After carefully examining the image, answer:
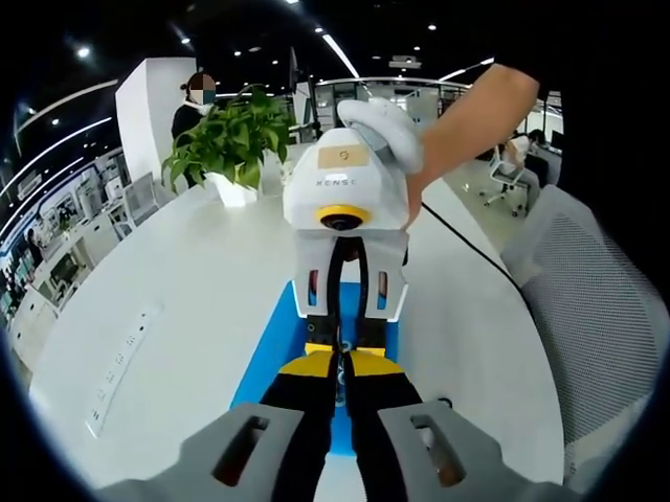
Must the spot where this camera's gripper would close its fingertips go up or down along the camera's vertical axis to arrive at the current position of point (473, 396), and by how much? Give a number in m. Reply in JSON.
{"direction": "down", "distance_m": 0.085}

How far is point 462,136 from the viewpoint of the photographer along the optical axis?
17.9 centimetres

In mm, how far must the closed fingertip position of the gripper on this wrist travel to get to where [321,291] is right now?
55

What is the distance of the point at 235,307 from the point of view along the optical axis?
284 millimetres

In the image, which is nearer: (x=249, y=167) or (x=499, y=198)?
(x=249, y=167)

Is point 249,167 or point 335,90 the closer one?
point 249,167

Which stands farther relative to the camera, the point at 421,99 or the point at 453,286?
the point at 421,99

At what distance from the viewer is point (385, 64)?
155.55 inches

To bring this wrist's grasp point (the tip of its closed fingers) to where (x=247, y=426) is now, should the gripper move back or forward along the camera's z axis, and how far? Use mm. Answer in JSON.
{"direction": "back", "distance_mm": 71}

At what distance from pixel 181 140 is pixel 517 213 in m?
2.956

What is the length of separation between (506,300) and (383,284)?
8.83 inches

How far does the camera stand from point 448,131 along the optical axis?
179 millimetres

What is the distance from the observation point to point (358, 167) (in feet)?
0.322

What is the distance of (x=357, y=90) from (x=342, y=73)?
0.635 metres

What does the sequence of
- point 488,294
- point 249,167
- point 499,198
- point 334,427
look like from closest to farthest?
point 334,427
point 488,294
point 249,167
point 499,198

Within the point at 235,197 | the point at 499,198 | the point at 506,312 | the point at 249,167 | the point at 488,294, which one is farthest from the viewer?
the point at 499,198

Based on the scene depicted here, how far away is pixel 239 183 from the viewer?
51.2cm

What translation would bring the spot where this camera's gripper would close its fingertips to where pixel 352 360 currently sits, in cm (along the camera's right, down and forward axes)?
(0.3, -0.4, -1.5)

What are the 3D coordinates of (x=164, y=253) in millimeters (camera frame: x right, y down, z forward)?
(-441, 5, 434)

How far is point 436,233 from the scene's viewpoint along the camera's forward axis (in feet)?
1.276

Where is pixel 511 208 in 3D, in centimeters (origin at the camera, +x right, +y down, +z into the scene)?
(209.1, -52.1, 203.8)

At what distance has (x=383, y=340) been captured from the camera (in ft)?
0.476

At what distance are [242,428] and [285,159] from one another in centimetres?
65.4

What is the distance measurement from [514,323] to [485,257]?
5.49 inches

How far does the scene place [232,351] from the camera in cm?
22.5

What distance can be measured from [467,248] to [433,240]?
6.5 centimetres

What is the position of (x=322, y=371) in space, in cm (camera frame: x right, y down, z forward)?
(-0.7, 5.2, 8.6)
